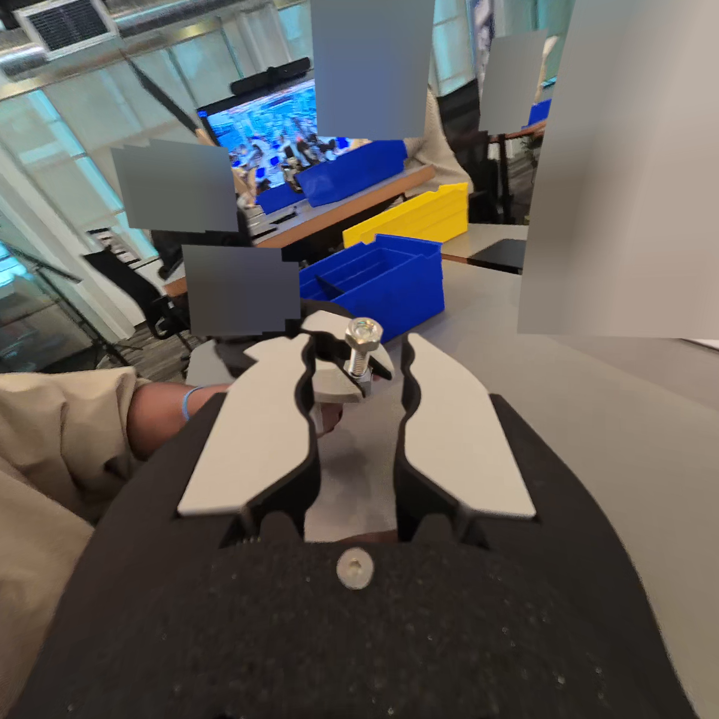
Q: What's the distance from my viewpoint to point column 6, row 53?
A: 2728 millimetres
Q: Range to point column 124, row 654?
A: 41 millimetres
Q: Point column 277, row 378 is how far from the camera?
A: 98 millimetres
Q: From where this photo was taken, how far away is point column 350, row 215?
A: 767 millimetres
Q: is point column 98, row 48 behind point column 563, row 450 depth-wise
A: yes
Q: Not the pixel distance, the real one: how far is point column 98, row 48 from point column 563, row 450?
A: 5365 millimetres
Q: Estimate the distance that separates point column 124, row 654 and point column 277, row 378.
A: 67 millimetres
